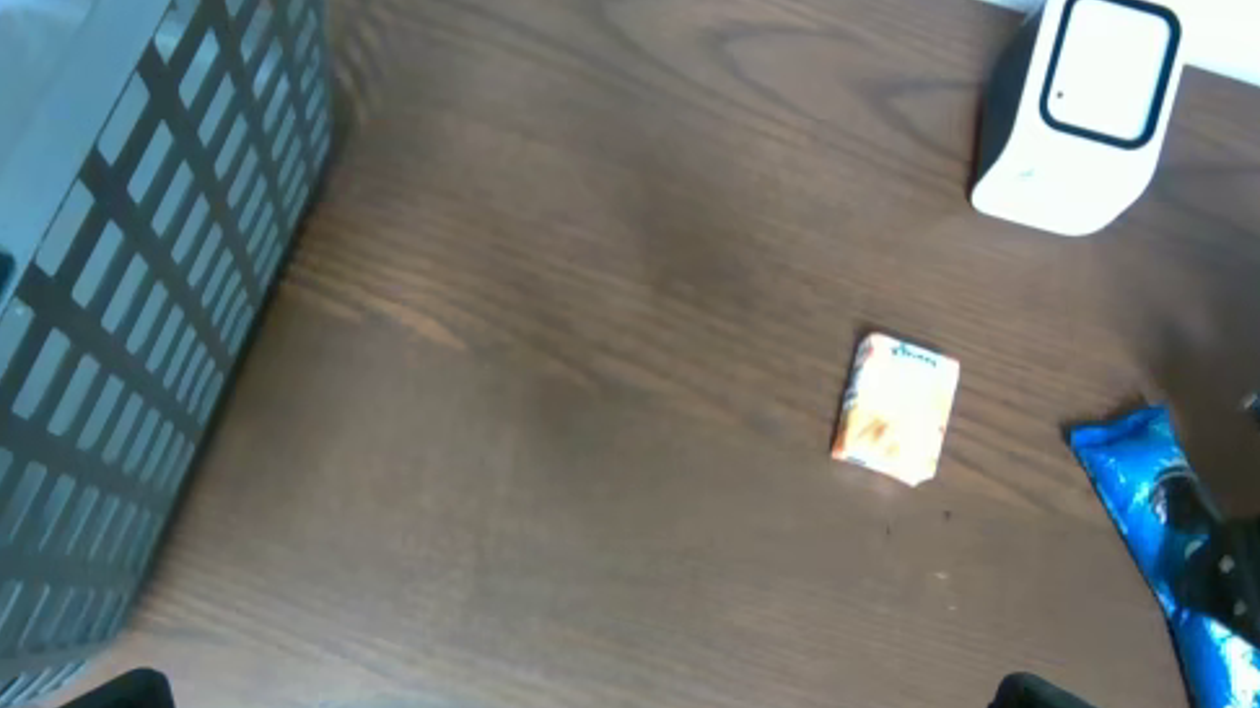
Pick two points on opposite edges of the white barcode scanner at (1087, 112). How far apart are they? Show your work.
Physical size ≈ 10.2 cm
Edges: (990, 86), (1162, 133)
Size in pixels = √((1162 − 990)² + (133 − 86)²) = 178 px
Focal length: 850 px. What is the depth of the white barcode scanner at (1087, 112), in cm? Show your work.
Depth = focal length × physical size ÷ size in pixels = 850 × 10.2 ÷ 178 = 48.7 cm
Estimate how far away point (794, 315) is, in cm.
50.6
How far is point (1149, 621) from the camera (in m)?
0.48
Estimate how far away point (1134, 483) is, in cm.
47.9
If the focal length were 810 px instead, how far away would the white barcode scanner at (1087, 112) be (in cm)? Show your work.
Depth = focal length × physical size ÷ size in pixels = 810 × 10.2 ÷ 178 = 46.4 cm
